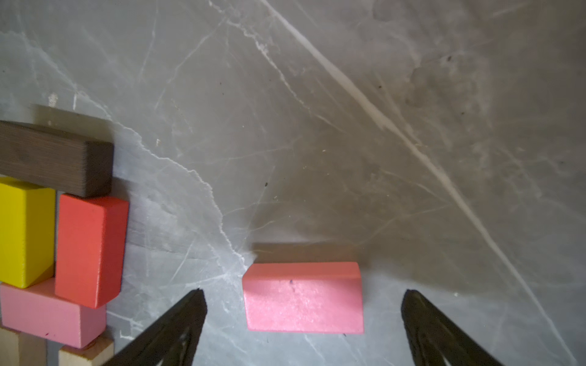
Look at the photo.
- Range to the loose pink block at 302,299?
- About 10cm.
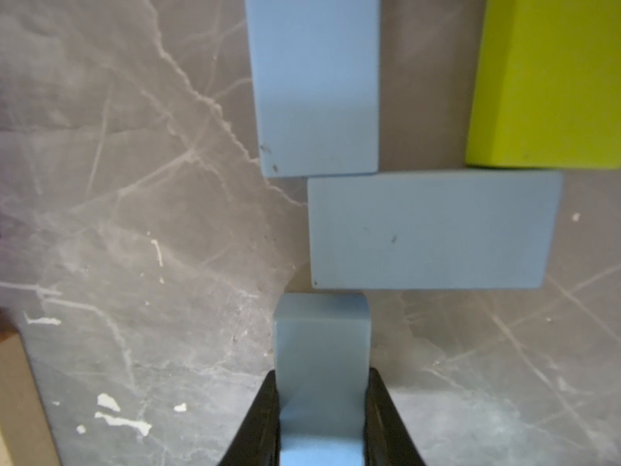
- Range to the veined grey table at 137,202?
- About 8cm.
